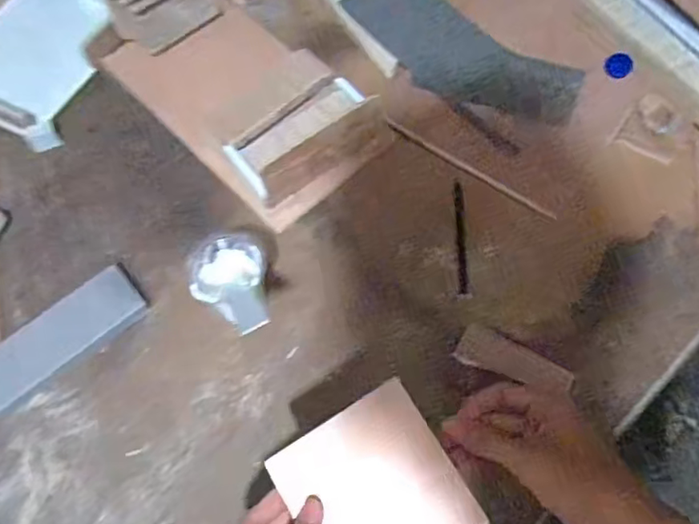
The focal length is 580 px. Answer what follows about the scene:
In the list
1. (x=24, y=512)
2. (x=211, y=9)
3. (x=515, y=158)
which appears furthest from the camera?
(x=211, y=9)

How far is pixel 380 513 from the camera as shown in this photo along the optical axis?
400 mm

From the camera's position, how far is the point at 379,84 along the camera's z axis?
69.9 centimetres

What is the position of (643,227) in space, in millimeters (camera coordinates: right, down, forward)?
(318, -37, 630)

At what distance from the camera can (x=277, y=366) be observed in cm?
57.8

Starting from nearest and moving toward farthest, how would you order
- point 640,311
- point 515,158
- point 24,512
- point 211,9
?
1. point 24,512
2. point 640,311
3. point 515,158
4. point 211,9

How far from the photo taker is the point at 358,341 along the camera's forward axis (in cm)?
59.1

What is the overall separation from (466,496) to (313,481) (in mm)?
105

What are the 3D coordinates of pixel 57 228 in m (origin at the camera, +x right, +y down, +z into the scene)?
(-0.327, -0.037, 0.653)

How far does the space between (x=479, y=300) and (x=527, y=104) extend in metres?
0.252

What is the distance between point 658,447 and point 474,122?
1.030 meters

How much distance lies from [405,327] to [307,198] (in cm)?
17.8

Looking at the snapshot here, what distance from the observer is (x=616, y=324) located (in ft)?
1.938

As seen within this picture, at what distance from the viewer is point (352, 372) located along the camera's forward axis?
578 millimetres

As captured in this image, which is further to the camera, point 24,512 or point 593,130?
point 593,130

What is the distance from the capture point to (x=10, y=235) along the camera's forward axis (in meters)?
0.646

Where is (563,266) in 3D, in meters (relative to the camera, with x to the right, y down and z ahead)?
(0.226, 0.005, 0.614)

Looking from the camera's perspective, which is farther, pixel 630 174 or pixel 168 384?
pixel 630 174

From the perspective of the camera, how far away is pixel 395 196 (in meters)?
0.652

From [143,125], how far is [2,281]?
25.8cm

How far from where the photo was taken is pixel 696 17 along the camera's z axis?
0.692 meters

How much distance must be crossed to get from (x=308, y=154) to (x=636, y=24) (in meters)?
0.452
